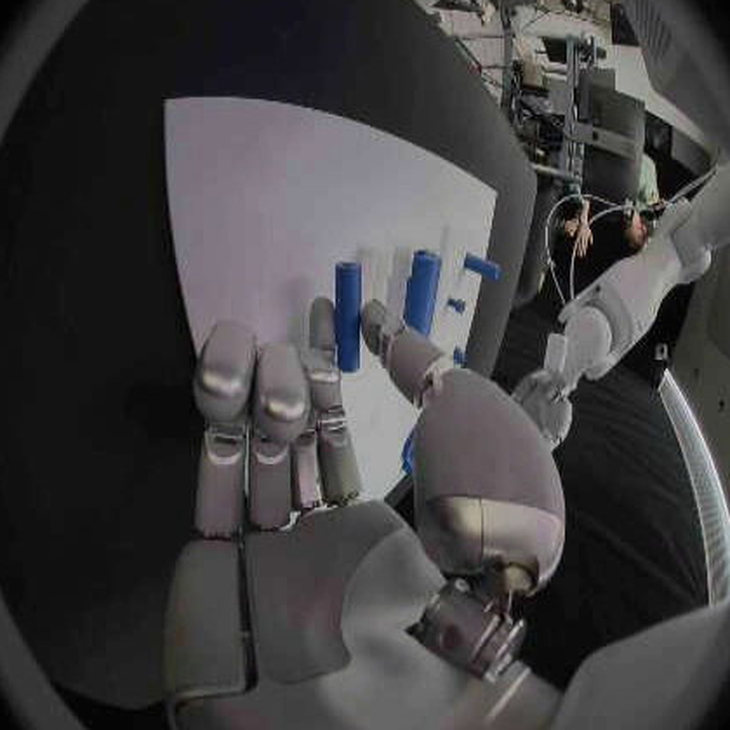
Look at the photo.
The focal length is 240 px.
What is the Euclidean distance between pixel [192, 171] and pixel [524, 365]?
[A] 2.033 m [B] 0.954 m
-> A
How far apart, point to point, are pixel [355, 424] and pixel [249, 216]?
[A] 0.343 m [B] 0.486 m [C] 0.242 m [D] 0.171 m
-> D
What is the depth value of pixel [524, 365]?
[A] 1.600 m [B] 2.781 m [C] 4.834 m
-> A
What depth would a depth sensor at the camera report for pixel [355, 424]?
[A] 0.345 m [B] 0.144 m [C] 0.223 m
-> C
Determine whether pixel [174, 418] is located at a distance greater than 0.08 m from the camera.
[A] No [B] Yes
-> B
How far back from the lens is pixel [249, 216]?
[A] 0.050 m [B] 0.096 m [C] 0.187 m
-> B
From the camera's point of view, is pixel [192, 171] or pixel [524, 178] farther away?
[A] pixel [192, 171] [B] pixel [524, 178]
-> B
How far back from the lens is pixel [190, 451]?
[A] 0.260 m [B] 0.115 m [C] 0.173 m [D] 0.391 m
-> B
